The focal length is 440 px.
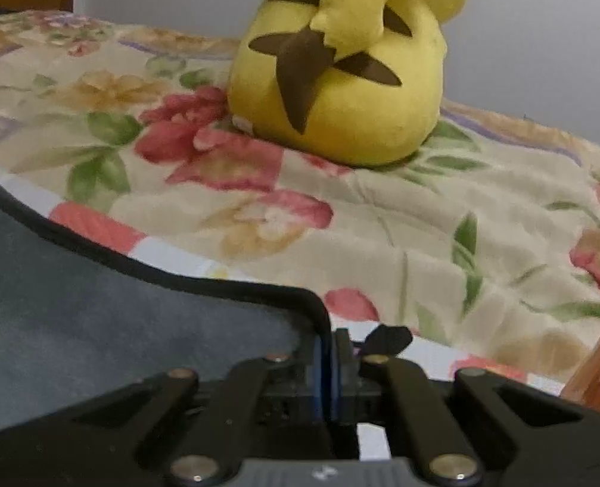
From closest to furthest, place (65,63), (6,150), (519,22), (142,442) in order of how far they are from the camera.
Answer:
(142,442) < (6,150) < (65,63) < (519,22)

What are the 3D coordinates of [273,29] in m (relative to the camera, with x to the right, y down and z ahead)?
(-0.029, -0.213, 0.403)

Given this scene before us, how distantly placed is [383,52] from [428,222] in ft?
0.553

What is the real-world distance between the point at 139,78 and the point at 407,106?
37.8 cm

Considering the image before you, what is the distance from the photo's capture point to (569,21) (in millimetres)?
1060

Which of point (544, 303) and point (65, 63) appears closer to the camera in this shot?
point (544, 303)

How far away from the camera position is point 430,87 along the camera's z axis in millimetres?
435

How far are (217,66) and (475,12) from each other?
3.186ft

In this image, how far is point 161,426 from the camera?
7.1 cm

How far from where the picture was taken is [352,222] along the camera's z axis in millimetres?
375

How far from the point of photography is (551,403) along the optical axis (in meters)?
0.068

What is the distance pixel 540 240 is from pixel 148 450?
0.436 metres

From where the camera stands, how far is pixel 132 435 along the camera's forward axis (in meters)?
0.064

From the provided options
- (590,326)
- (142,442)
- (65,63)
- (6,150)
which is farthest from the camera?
(65,63)

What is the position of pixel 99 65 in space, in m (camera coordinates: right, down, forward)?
(-0.304, -0.264, 0.575)

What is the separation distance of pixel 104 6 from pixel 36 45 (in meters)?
1.180

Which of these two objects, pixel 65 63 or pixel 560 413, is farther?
pixel 65 63

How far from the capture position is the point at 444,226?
387 mm

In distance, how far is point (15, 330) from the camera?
177 mm

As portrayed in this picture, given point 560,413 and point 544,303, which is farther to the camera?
point 544,303

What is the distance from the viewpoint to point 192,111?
19.58 inches

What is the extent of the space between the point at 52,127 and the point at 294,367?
443 mm

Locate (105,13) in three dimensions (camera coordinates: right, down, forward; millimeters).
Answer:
(-810, -929, 1501)
